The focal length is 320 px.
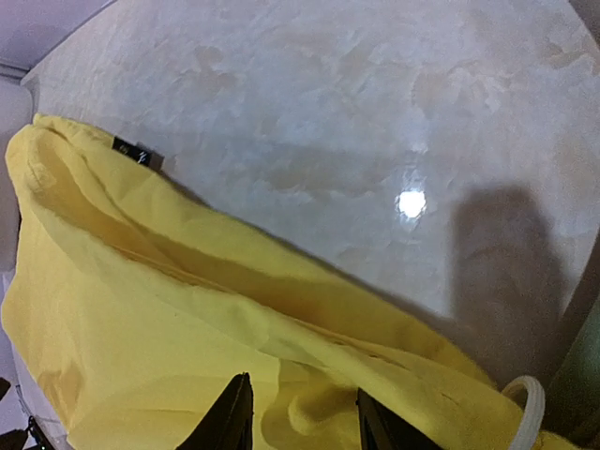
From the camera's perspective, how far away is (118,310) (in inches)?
7.64

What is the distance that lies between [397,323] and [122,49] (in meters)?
0.296

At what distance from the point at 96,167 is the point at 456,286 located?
0.241 m

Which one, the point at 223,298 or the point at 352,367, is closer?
the point at 352,367

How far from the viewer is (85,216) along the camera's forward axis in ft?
0.683

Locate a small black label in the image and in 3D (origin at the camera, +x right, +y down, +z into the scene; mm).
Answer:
[131, 153], at (-116, -48, 195)

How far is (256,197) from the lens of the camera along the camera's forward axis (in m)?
0.156

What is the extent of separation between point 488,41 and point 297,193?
112 millimetres

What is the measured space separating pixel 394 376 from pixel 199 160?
0.147m

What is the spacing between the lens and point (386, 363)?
0.105 meters

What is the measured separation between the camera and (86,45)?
26.6 centimetres

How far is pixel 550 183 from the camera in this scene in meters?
0.097

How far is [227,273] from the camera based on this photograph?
15.4 cm

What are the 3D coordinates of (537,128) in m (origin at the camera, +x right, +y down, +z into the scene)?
(0.093, -0.038, 0.099)

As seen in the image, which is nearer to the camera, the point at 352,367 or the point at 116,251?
the point at 352,367

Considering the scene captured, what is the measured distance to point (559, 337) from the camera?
0.308 feet

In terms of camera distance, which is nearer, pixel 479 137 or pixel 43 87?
pixel 479 137

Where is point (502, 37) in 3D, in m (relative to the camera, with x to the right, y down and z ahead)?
(0.086, -0.080, 0.102)
